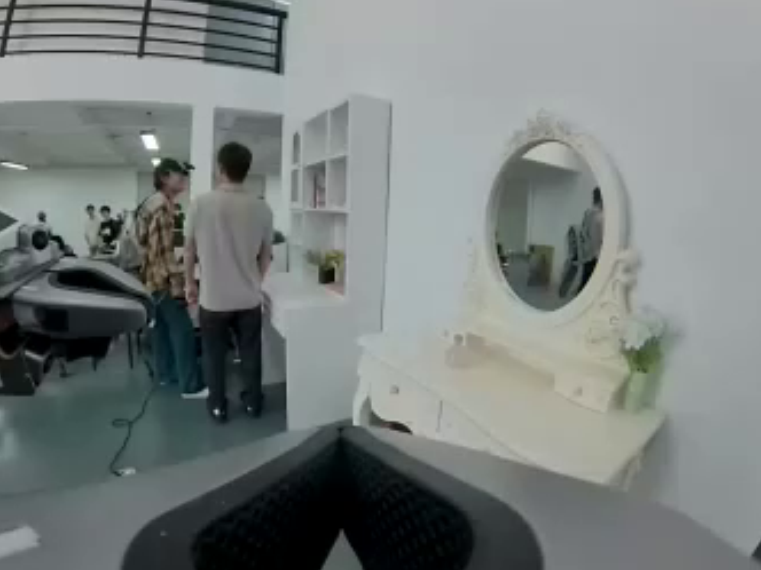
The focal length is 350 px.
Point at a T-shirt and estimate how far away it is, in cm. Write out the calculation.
Pixel: (230, 223)
Edge pixels: (230, 191), (230, 310)
Size in the image = 310 - 191 = 119 px
Actual size ≈ 66.3 cm
Depth = focal length * actual size / size in the image = 350 * 66.3 / 119 = 195.0 cm
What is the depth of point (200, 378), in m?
2.277
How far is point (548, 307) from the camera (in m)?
1.095
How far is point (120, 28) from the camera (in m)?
2.821
